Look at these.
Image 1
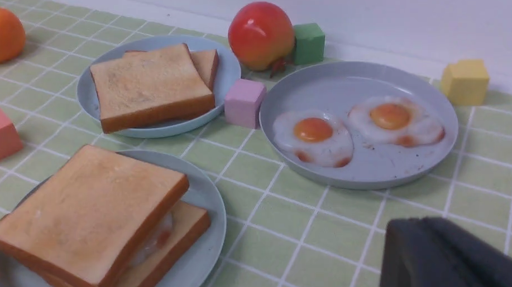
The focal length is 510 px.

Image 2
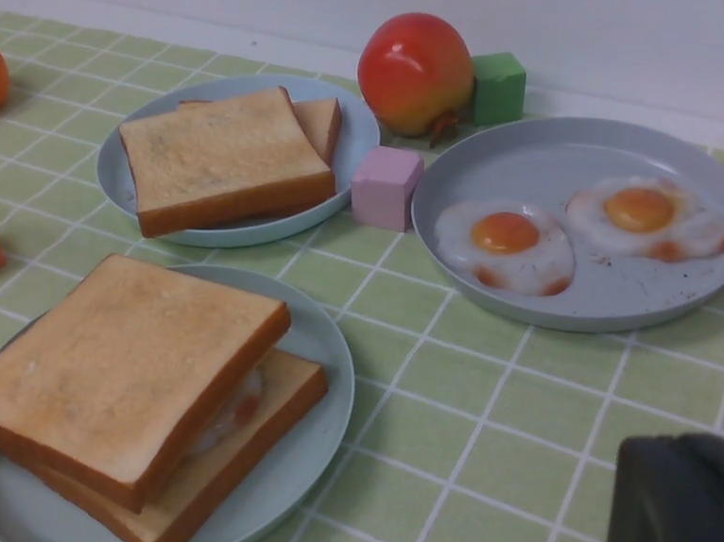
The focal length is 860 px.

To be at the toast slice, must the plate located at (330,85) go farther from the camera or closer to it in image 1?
Closer.

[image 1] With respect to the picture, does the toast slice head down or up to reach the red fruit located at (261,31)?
Up.

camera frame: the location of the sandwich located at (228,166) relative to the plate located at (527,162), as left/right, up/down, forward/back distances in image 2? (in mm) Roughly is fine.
Left by 188 mm, down by 8 mm, back by 33 mm.

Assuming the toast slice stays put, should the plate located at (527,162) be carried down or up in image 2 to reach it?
Down.

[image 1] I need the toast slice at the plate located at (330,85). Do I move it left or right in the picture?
Right.

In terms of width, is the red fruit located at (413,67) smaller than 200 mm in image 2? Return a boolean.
True

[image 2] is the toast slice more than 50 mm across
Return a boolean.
True

